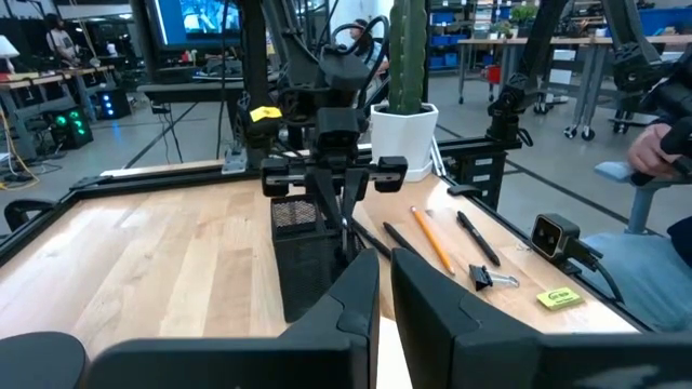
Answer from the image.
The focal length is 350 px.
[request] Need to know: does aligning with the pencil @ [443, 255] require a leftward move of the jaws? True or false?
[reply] False.
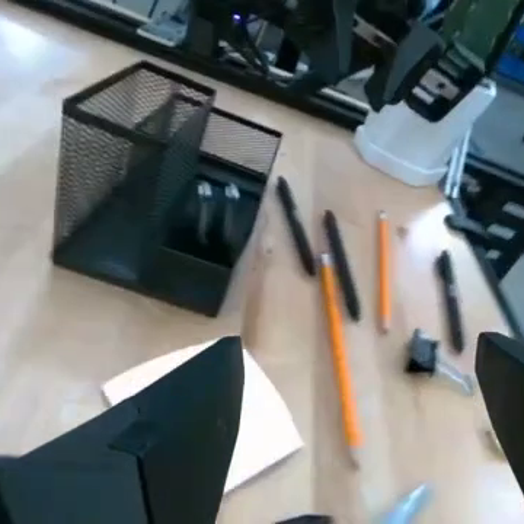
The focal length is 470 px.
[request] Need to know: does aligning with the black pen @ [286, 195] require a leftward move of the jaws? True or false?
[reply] True.
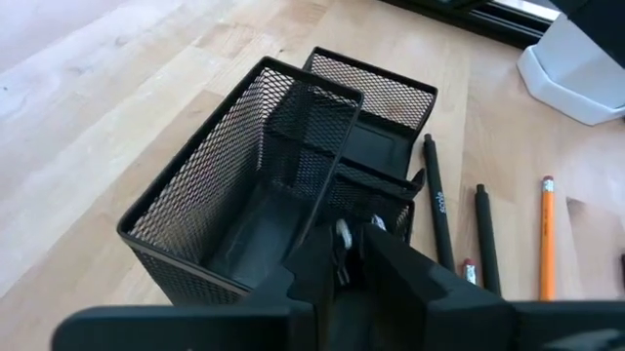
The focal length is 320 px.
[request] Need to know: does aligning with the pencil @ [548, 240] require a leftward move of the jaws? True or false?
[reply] False.
